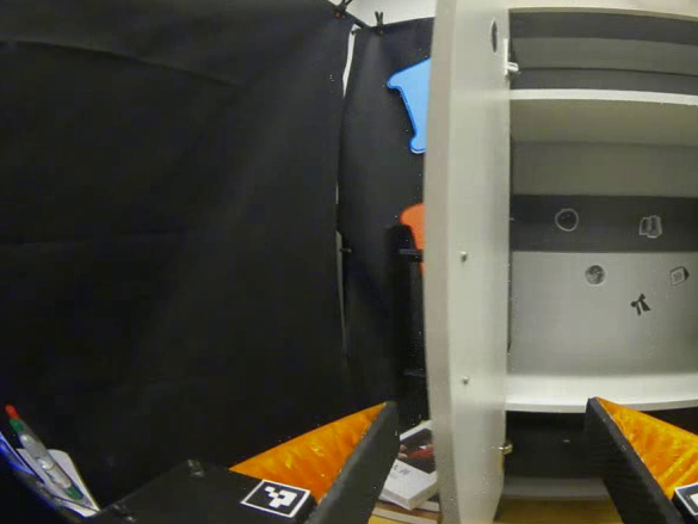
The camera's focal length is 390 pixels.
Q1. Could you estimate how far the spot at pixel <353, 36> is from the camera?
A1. 1098 millimetres

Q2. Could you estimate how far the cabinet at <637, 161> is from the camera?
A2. 515 millimetres

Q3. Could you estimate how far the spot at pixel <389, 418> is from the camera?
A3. 146 millimetres

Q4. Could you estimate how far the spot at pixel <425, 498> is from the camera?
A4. 586 millimetres

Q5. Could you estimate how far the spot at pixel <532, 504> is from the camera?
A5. 520 millimetres

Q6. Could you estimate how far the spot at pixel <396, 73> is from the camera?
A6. 1072 millimetres

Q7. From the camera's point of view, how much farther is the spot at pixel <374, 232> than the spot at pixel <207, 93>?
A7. 399 millimetres

